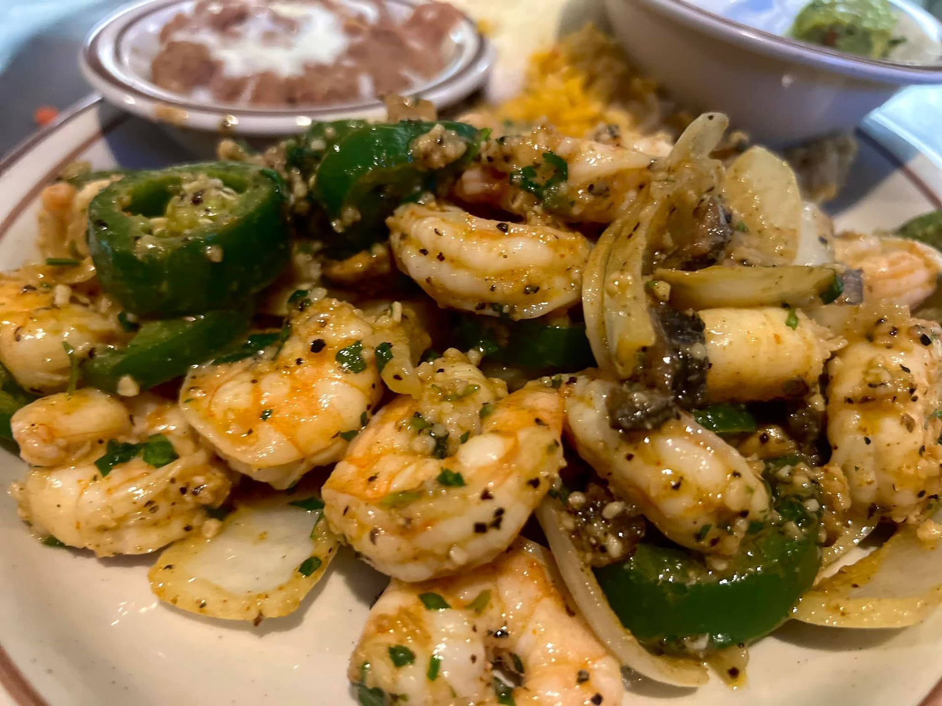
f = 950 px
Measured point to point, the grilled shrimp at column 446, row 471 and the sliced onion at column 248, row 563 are 5.2cm apart.
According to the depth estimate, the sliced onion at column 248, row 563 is 18.7cm from the camera.
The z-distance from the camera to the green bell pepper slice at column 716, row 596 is 17.0cm.
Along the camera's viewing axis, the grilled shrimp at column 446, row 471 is 16.1cm out.
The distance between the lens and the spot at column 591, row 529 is 17.3cm.
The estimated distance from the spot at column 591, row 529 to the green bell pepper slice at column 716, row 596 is 2.5cm.
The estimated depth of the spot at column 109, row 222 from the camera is 19.2cm.
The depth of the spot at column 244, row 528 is 19.4cm.
